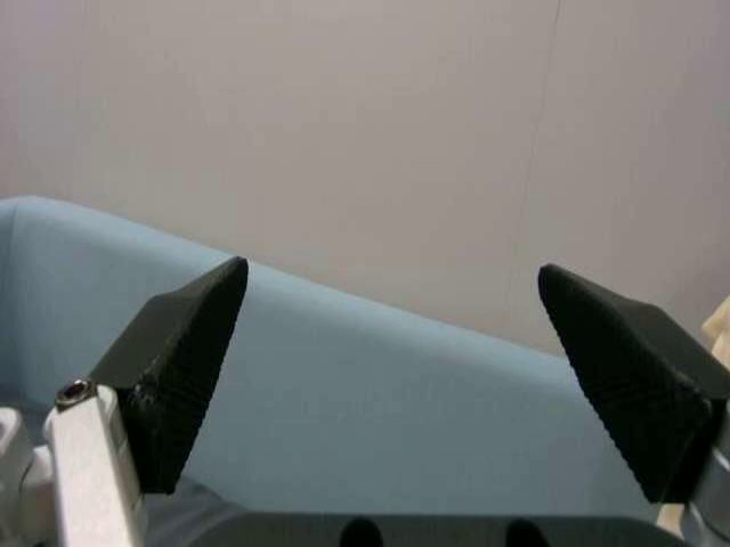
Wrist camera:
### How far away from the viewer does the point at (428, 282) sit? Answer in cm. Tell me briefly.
The point at (428, 282) has a depth from the camera of 48.6 centimetres.

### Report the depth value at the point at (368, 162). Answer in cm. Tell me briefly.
From the lens, the point at (368, 162) is about 50.7 centimetres away.

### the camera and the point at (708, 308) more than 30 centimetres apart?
Yes.

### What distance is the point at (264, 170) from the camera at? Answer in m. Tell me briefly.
The range from the camera to the point at (264, 170) is 0.544 metres.

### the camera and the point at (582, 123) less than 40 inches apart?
Yes.

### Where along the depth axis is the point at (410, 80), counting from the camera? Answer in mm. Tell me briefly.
The point at (410, 80) appears at a camera distance of 495 millimetres.

